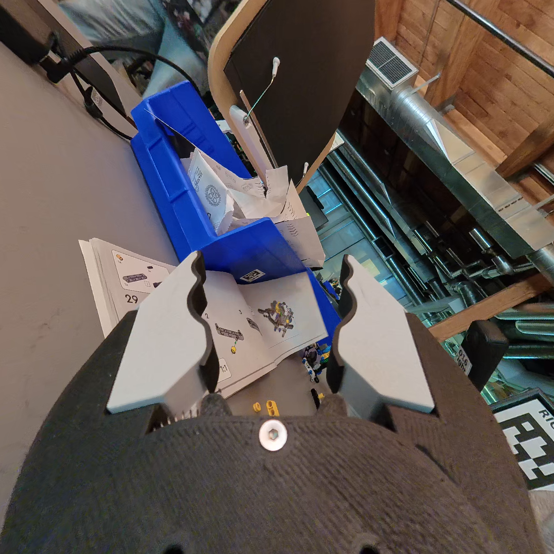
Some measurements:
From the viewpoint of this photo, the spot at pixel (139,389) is 62 millimetres away.
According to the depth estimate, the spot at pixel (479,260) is 3605 millimetres from the camera.
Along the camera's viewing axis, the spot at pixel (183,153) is 296 millimetres out.
